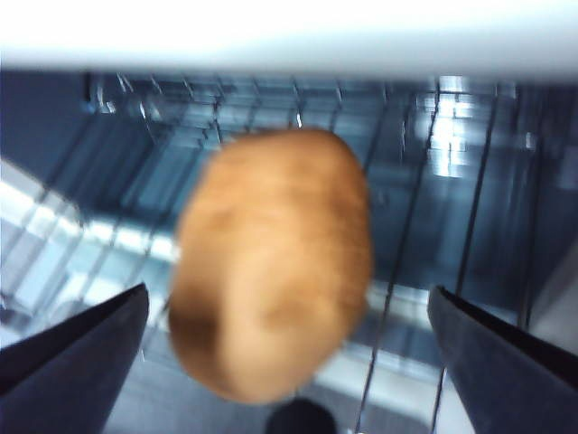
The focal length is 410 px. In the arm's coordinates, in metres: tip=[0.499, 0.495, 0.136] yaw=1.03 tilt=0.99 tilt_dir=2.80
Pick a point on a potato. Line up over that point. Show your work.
Potato: at (271, 262)
Going straight down, the gripper lands at: (295, 294)
Offset right in the picture ≈ 0.004 m
Offset up in the picture ≈ -0.007 m (measured parallel to the ground, though from here the point appears above the landing spot)
Picture right, in the arm's axes = (cos(yaw), sin(yaw)) = (cos(1.03), sin(1.03)) = (0.515, 0.857)
Picture up, in the arm's axes = (-sin(yaw), cos(yaw)) = (-0.857, 0.515)
Move = offset right × picture right + offset up × picture up = 0.004 × (0.515, 0.857) + (-0.007) × (-0.857, 0.515) = (0.008, 0.000) m
Target = tip + move = (0.499, 0.495) + (0.008, 0.000) = (0.507, 0.495) m
Length of the move = √(0.008² + 0.000²) = 0.008 m
Lined up before moving (within 0.02 m)? 0.008 < 0.02, so yes
